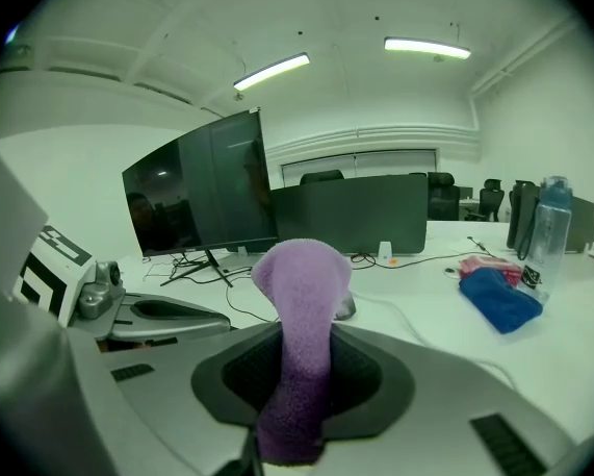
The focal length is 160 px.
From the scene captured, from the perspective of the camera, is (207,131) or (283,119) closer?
(207,131)

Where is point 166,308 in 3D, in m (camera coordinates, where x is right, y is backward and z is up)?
(-0.123, -0.116, -0.064)

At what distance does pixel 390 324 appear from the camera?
0.215 metres

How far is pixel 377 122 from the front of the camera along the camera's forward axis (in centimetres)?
233.0

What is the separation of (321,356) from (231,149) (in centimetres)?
46.2

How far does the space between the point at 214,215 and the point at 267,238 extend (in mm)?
174

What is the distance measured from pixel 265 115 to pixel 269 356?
13.599 feet

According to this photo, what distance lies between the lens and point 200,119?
2.564 metres

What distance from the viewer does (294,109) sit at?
277.9 cm

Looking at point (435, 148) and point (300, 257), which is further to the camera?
point (435, 148)

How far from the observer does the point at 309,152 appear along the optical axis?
315.5 cm

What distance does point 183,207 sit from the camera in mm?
437

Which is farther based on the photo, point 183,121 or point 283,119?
point 283,119

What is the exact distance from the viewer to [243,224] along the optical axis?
0.432 metres

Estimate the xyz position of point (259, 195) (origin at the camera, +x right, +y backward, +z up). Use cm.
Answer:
(-9.9, -40.4, 11.2)

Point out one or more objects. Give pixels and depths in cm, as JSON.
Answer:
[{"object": "cloth", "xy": [301, 334], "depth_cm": 8.1}]

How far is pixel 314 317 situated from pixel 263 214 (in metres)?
0.364

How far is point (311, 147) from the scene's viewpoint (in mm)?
3029
